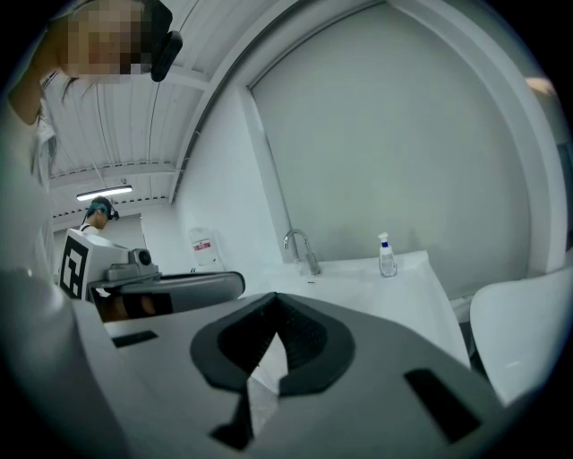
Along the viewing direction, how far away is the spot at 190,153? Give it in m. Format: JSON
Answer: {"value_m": 1.757}
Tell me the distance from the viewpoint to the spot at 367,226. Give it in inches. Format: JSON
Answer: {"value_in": 25.3}
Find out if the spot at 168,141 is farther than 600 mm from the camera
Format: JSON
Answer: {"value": true}
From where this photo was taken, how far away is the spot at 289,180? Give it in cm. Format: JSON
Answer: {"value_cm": 90.1}
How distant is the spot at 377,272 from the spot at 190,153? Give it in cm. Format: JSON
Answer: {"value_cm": 267.2}
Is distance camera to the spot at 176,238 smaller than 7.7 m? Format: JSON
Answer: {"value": true}
